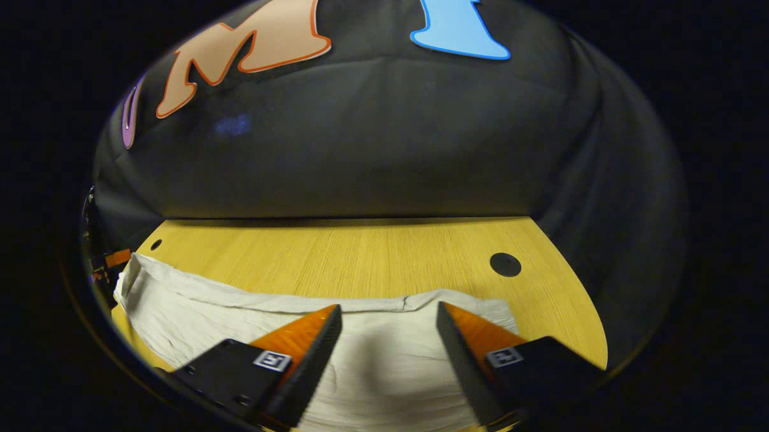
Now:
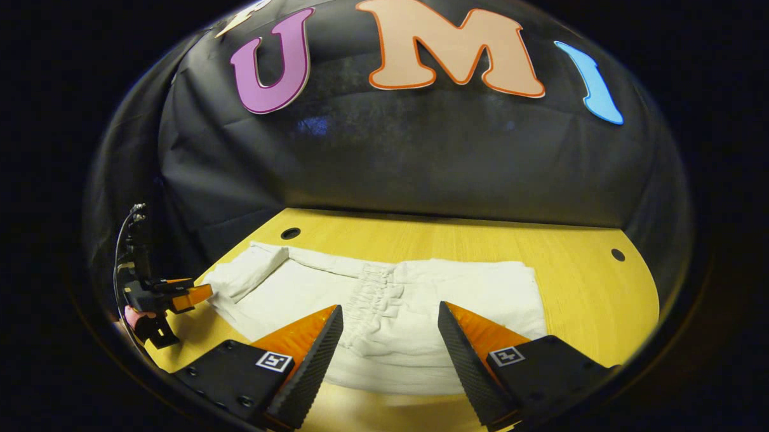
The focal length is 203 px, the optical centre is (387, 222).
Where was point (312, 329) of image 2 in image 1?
on the gripper
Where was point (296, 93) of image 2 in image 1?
out of view
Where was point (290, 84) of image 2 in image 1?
out of view
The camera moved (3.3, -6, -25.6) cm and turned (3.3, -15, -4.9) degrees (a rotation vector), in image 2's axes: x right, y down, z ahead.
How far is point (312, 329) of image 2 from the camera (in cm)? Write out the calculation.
Match in image 1: it moves with the camera, so can't triangulate
Estimated depth ≈ 10.4 cm
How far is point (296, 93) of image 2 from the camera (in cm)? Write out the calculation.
Match in image 1: out of view, so can't triangulate
Estimated depth ≈ 33.4 cm
